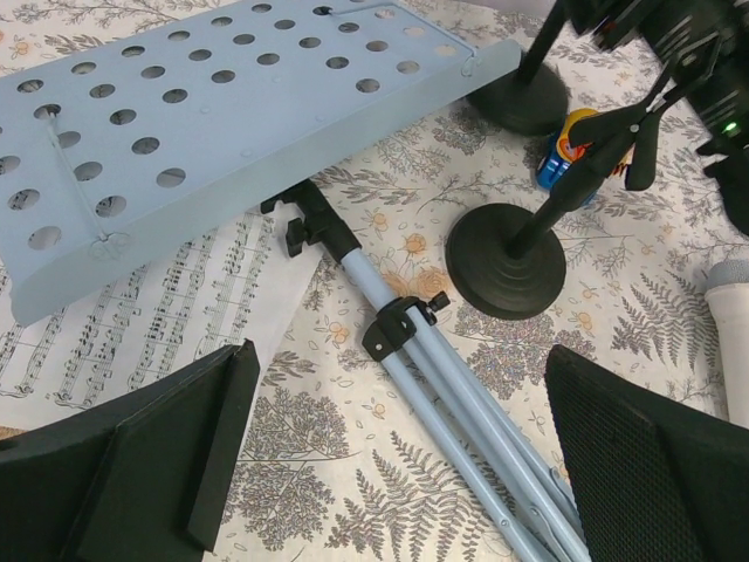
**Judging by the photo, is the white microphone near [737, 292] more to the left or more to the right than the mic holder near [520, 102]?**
Right

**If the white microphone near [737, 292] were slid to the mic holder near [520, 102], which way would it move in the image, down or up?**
Up

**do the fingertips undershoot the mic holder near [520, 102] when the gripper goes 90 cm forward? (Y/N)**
N

